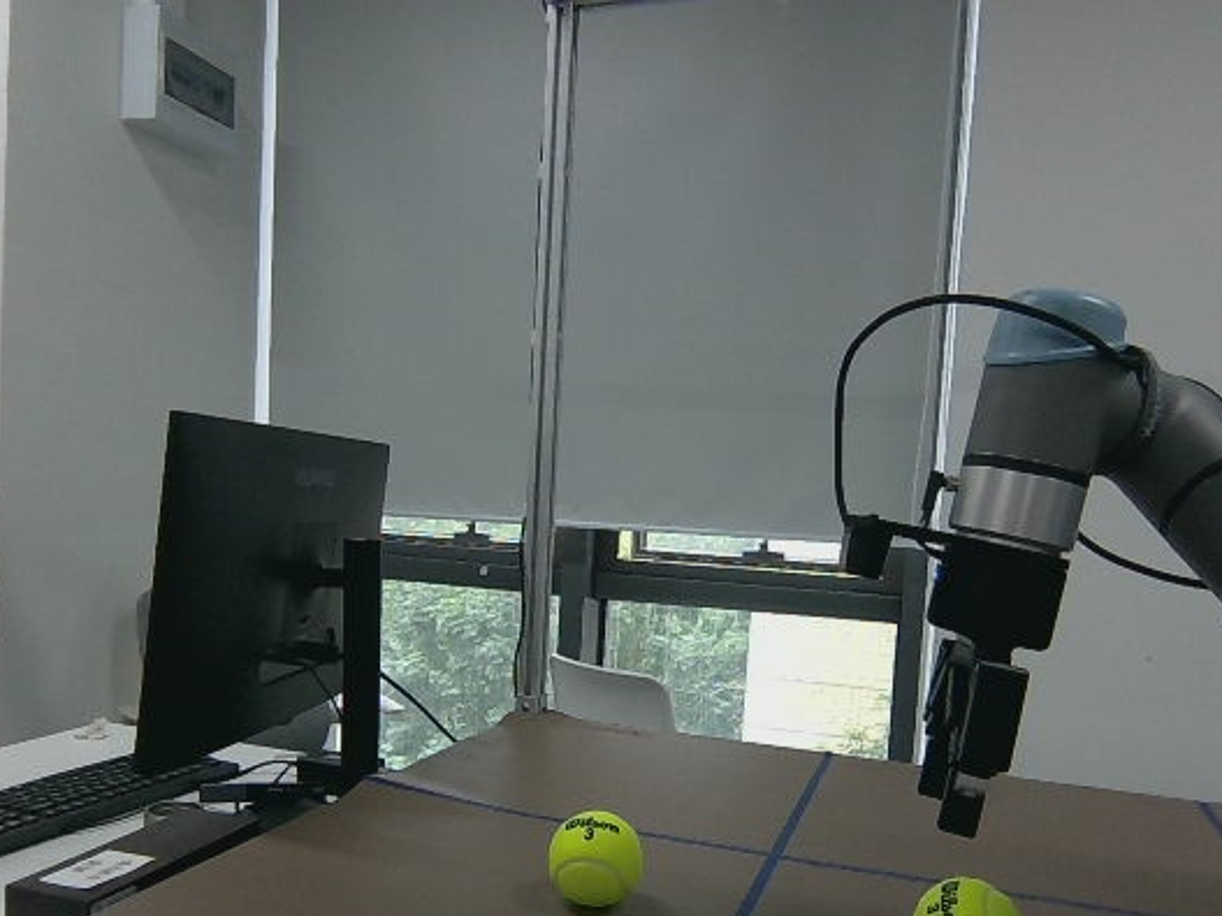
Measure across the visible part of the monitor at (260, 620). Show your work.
Actual size ≈ 31.8 cm
Endpoints: (256, 738), (268, 425)
Apparent size = √((268 - 256)² + (738 - 425)²) = 313 px
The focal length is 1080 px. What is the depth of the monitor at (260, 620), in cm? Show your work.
Depth = focal length × actual size / apparent size = 1080 × 31.8 / 313 = 109.7 cm
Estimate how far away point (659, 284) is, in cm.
254.9
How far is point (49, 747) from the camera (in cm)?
147.4
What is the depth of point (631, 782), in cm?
110.6
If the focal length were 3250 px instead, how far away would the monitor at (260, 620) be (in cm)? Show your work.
Depth = focal length × actual size / apparent size = 3250 × 31.8 / 313 = 330.2 cm
